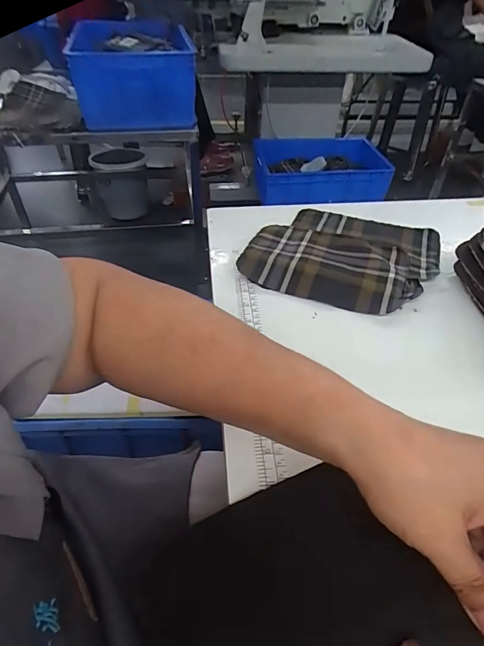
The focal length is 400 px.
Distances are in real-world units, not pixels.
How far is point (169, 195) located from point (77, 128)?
98.9 centimetres

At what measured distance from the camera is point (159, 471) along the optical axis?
16.99 inches

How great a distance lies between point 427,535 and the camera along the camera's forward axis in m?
0.20

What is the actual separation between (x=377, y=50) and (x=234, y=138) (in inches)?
40.22

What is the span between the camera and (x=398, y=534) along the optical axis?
0.670 feet

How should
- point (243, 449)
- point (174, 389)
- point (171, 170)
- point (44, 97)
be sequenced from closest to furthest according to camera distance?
point (174, 389), point (243, 449), point (44, 97), point (171, 170)

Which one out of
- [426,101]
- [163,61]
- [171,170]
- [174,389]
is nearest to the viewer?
[174,389]

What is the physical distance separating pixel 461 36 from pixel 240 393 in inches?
107.90

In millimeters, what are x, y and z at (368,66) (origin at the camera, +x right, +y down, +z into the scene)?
(480, -972, 1507)

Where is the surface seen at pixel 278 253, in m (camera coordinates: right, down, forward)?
(0.046, -0.087, 0.495)

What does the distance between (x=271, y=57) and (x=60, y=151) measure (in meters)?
1.33

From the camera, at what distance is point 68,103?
1.28 m

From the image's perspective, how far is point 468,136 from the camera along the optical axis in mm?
2294

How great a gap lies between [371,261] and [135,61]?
3.454 feet

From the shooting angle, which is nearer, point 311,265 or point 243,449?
point 243,449

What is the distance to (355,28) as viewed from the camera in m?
1.66

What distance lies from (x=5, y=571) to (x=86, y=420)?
0.53 metres

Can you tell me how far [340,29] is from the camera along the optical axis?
167.0cm

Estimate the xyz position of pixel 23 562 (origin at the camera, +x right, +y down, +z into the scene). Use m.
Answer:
(-0.128, 0.139, 0.232)

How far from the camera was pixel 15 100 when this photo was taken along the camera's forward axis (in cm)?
131.7

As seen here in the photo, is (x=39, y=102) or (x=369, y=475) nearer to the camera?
(x=369, y=475)

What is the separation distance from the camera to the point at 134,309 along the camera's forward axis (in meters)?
0.28

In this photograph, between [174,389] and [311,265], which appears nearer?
[174,389]
